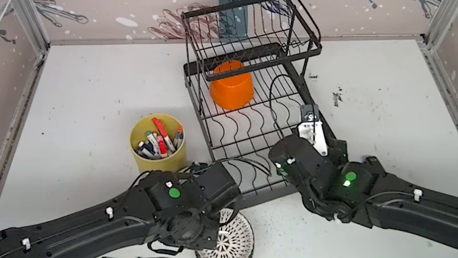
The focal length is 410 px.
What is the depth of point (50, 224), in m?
0.48
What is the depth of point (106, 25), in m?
1.24
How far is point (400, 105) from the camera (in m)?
1.09
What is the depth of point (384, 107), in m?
1.08
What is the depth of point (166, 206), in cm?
54.3
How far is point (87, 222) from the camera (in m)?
0.48
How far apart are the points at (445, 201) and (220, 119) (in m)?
0.60
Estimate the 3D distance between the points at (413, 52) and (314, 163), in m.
0.77
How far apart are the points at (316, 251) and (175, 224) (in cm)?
44.5
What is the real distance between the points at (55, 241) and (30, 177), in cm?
57.1
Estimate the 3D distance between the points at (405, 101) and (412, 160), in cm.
17.9
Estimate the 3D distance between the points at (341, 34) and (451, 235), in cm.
86.2
